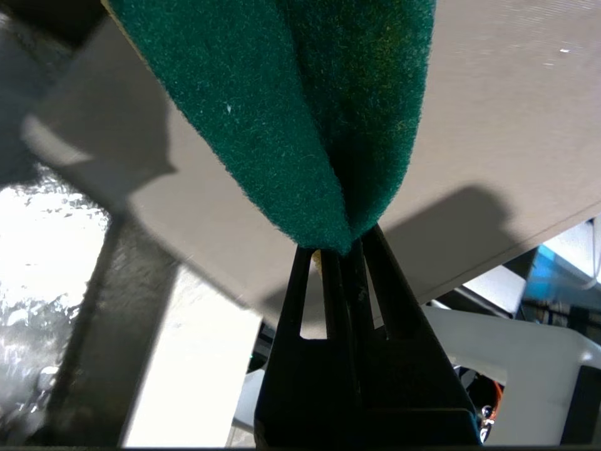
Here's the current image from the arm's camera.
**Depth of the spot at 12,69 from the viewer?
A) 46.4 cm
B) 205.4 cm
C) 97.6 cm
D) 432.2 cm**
A

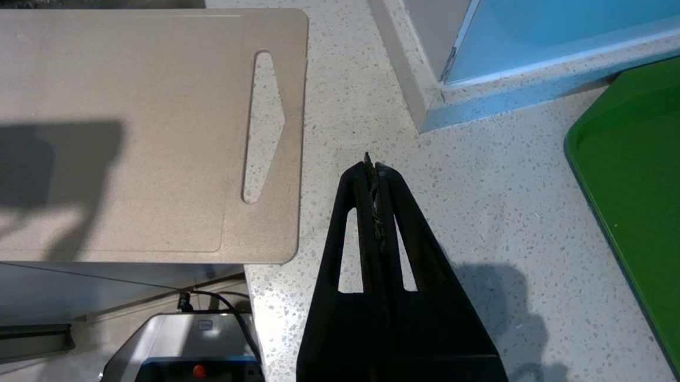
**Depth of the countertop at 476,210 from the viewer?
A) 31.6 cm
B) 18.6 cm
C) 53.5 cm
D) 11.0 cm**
A

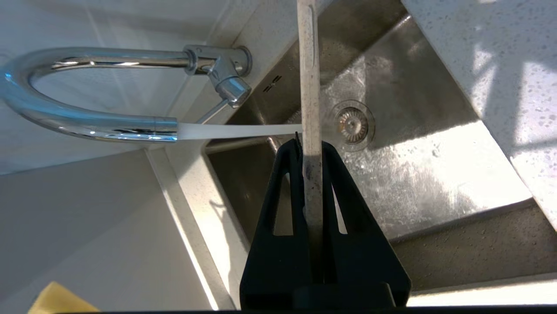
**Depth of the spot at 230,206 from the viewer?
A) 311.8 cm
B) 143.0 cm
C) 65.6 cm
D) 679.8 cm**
C

